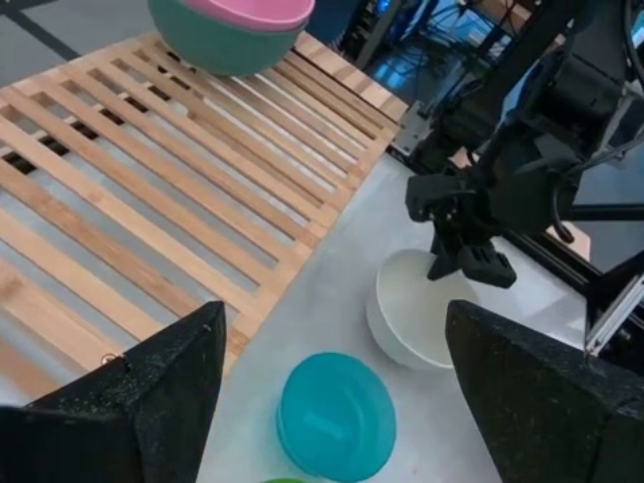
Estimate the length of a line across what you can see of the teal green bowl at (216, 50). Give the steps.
True span ~ 11.1 cm
Edges: (158, 29), (285, 54)
Apparent span = sqrt((285 - 158)**2 + (54 - 29)**2) = 129 px
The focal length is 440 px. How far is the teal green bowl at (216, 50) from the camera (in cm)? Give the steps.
Depth = focal length * true span / apparent span = 440 * 11.1 / 129 = 37.9 cm
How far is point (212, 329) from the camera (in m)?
0.091
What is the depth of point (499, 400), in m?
0.083
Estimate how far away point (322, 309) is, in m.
0.533
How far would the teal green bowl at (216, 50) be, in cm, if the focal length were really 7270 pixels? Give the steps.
Depth = focal length * true span / apparent span = 7270 * 11.1 / 129 = 625.6 cm
